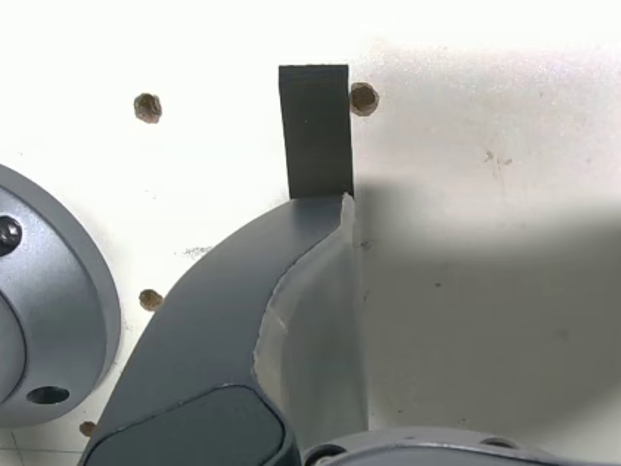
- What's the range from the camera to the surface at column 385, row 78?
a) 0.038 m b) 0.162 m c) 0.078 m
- b) 0.162 m
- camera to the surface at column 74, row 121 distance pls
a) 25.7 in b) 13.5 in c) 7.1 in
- c) 7.1 in
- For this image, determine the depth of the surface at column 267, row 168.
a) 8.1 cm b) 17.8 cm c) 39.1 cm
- b) 17.8 cm
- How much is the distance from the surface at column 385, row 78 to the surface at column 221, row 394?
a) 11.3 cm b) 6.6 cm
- a) 11.3 cm
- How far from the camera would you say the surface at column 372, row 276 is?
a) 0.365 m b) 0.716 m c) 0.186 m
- c) 0.186 m
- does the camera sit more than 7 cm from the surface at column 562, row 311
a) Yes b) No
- a) Yes
